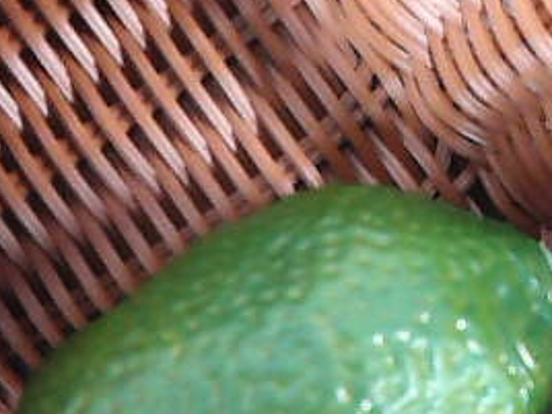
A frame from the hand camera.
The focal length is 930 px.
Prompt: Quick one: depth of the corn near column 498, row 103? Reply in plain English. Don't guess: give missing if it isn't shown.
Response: missing

Prompt: Guess how far the avocado near column 293, row 408 is from the lens. Reply in plain English. Don't guess: give missing if it isn't shown.
Response: The camera is 116 millimetres from the avocado near column 293, row 408.

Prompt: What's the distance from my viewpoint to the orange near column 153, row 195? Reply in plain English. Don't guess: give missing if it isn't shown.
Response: missing

